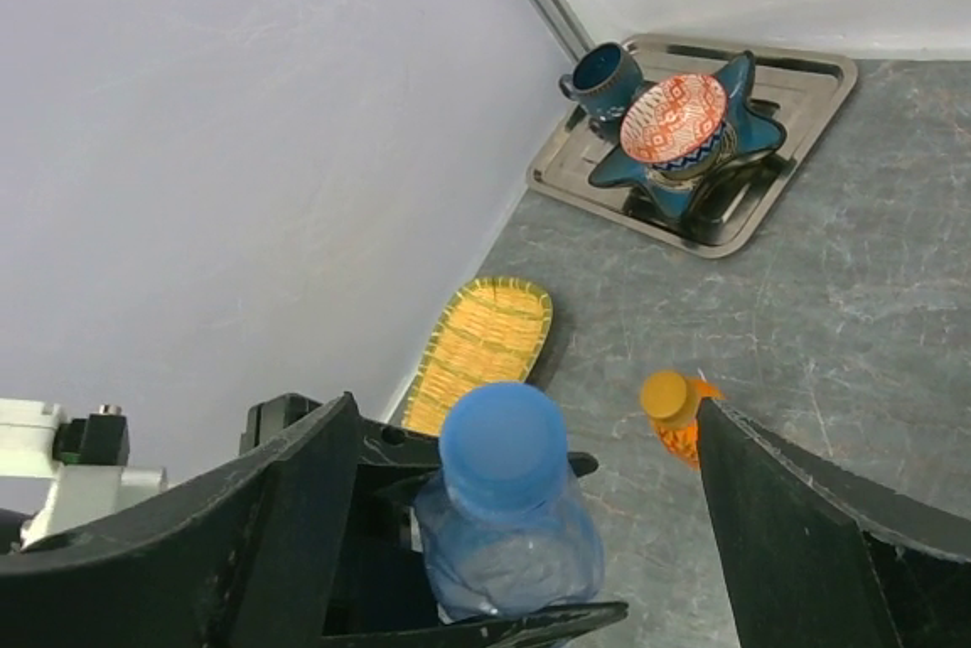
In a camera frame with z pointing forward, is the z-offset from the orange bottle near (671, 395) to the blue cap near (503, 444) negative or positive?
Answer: Negative.
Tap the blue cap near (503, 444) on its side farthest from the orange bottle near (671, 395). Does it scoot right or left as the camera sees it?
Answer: Right.
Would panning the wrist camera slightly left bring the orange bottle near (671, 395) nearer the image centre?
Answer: No.
